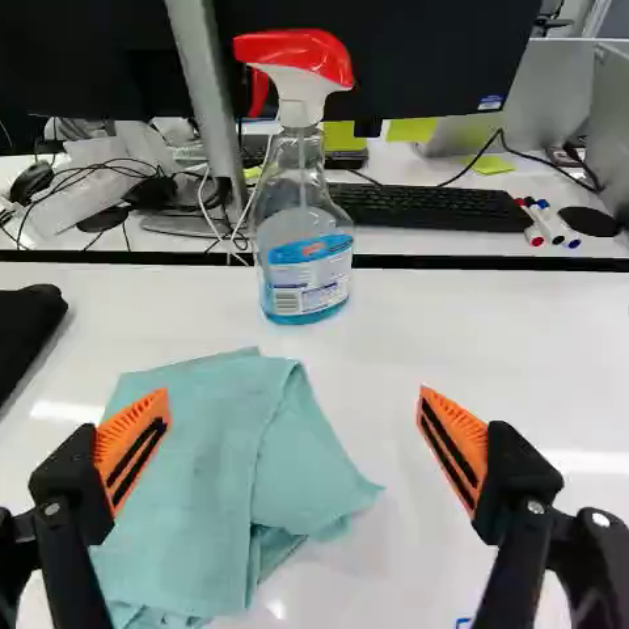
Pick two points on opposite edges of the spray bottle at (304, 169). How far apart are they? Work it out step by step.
Real span ≈ 26.0 cm
Opposite edges: (290, 30), (320, 319)
Span in pixels = √((320 − 290)² + (319 − 30)²) = 291 px
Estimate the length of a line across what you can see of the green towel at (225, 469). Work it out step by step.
Real span ≈ 20.3 cm
Opposite edges: (203, 359), (251, 597)
Span in pixels = √((251 − 203)² + (597 − 359)²) = 243 px
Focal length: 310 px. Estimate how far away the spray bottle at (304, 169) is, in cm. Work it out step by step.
Distance = focal length × real span ÷ span in pixels = 310 × 26.0 ÷ 291 = 27.7 cm
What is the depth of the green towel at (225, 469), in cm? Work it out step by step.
Distance = focal length × real span ÷ span in pixels = 310 × 20.3 ÷ 243 = 25.9 cm
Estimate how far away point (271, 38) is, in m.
0.207
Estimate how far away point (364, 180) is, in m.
0.622
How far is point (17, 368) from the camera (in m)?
0.343
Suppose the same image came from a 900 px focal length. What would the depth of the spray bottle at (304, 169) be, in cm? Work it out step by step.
Distance = focal length × real span ÷ span in pixels = 900 × 26.0 ÷ 291 = 80.4 cm
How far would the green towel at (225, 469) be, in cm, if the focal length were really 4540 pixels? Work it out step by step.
Distance = focal length × real span ÷ span in pixels = 4540 × 20.3 ÷ 243 = 379.3 cm
